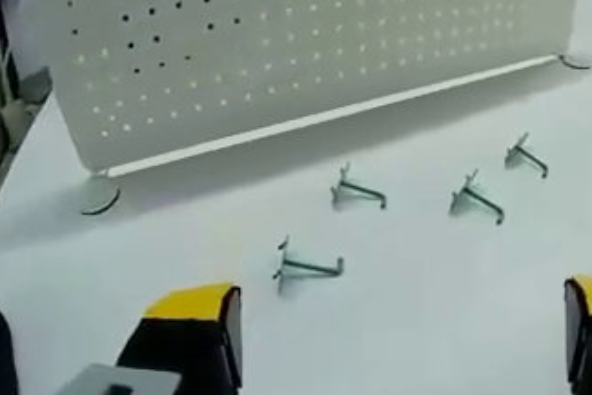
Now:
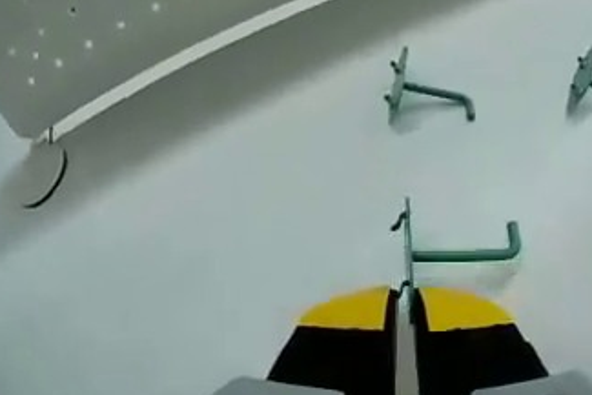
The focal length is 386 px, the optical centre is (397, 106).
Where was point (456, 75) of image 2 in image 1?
[381, 182]
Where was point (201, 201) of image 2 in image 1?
[211, 229]
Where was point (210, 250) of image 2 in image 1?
[212, 254]
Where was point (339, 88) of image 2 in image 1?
[307, 180]
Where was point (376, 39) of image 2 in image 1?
[333, 157]
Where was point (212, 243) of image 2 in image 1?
[213, 251]
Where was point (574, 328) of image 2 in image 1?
[411, 328]
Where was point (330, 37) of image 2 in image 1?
[309, 148]
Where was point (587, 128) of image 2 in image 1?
[459, 220]
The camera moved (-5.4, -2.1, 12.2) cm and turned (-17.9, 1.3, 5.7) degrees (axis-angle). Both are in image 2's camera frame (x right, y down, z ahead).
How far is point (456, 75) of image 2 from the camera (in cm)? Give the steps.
Match in image 1: (381, 182)
Lens distortion: small
With the camera's turn undone = (381, 182) rotated by (17.9, -1.3, -5.7) degrees = (374, 62)
Parallax in x = 374 - 456 = -82 px
Pixels from centre = 374 - 397 = -23 px
Depth = (focal length × move right - pixels from centre × move ahead) / parallax = (386 × (-5.4) - (-23) × 12.2) / (-82) = (-2084.4 - (-280.6)) / (-82) = -1803.8 / (-82) = 22.0 cm
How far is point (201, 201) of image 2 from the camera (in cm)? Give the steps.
Match in image 1: (211, 229)
Lens distortion: too large to triangulate
Depth by eye ≈ 16.5 cm
